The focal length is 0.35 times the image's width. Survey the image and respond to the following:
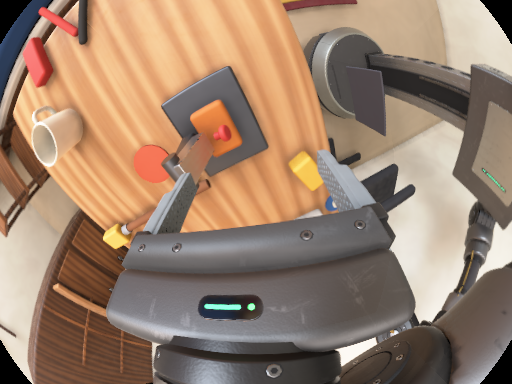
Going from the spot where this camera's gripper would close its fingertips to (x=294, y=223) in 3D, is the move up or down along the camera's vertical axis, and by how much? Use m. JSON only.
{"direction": "down", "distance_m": 0.030}

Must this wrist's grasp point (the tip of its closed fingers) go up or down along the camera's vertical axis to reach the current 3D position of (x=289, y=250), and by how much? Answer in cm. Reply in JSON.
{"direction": "down", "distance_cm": 3.8}

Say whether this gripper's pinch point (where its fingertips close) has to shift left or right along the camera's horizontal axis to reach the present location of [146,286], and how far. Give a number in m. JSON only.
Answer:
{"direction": "left", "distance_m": 0.037}

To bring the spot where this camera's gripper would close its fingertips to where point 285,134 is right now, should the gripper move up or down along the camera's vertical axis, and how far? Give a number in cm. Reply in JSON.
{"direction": "up", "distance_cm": 9.9}

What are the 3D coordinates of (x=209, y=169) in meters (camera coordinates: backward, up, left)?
(-0.351, 0.046, 0.094)

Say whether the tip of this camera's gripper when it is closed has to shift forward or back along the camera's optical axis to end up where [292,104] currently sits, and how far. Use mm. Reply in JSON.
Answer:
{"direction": "forward", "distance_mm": 157}

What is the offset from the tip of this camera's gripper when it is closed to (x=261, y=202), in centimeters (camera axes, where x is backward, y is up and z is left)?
(-30.0, -4.5, -1.6)

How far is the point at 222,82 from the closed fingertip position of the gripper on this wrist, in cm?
19.8

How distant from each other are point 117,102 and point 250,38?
26.5 cm

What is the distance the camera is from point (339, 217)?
6.2 cm

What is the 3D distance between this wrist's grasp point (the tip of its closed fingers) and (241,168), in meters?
0.231

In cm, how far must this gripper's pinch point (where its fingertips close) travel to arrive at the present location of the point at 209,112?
16.5

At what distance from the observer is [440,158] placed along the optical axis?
3.238 ft

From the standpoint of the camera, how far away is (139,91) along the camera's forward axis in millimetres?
234

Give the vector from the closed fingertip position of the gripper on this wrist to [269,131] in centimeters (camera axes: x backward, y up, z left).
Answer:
(-18.6, 10.1, -2.9)

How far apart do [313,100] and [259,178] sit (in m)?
0.208

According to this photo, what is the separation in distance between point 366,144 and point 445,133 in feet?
4.055

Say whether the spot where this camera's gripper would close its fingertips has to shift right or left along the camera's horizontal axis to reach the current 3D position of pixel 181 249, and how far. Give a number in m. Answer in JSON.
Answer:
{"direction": "left", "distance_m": 0.027}

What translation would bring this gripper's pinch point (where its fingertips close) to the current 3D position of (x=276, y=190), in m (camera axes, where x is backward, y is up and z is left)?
(-0.284, -0.015, -0.053)

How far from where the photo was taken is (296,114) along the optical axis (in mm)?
323
